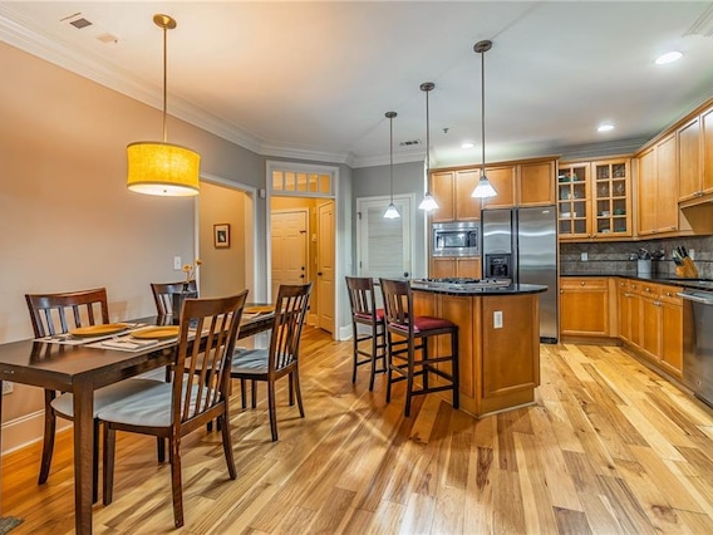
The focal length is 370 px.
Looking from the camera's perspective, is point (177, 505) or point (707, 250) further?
point (707, 250)

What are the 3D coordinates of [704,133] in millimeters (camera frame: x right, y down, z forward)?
(2941, -1131, 3186)

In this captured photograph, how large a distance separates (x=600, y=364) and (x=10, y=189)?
527cm

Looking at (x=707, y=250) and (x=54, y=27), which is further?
(x=707, y=250)

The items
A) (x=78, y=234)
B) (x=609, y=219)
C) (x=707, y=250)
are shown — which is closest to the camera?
(x=78, y=234)

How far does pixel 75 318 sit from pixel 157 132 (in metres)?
1.85

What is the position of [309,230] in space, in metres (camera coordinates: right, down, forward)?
(-0.81, -0.63, 6.27)

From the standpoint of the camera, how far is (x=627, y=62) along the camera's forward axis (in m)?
2.95

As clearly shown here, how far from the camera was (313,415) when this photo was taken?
2.74 metres

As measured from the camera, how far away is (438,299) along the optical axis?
3.13 meters

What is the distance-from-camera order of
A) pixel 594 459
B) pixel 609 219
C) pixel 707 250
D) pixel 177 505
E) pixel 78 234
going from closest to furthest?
pixel 177 505
pixel 594 459
pixel 78 234
pixel 707 250
pixel 609 219

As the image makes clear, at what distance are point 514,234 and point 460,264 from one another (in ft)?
2.59

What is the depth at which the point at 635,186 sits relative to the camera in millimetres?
4683

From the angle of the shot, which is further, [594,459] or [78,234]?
[78,234]

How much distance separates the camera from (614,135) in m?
4.76

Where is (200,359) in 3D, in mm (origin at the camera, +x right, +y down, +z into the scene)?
(-1305, 769, 3033)

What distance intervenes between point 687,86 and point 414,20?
283cm

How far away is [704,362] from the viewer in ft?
9.22

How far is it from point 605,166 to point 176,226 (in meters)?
5.26

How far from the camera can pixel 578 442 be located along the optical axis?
2334 mm

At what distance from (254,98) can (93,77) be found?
125 centimetres

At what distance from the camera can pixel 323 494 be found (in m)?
1.83

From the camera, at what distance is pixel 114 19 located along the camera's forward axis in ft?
7.41
